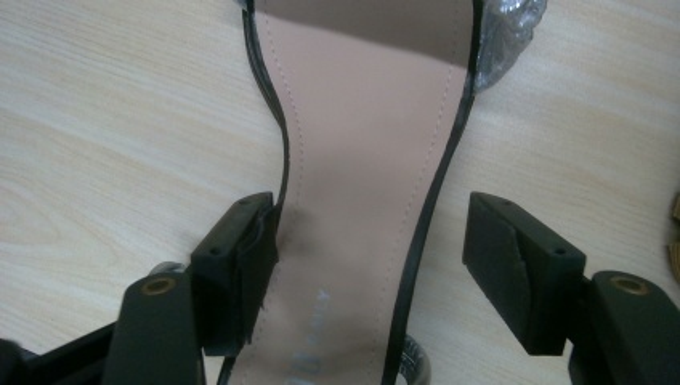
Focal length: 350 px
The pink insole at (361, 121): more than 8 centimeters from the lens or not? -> yes
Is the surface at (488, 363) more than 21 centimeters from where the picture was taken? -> no
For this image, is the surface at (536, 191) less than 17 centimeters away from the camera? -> yes
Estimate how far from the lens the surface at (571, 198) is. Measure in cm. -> 13.4 centimeters
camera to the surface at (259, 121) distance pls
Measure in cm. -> 14.4 centimeters
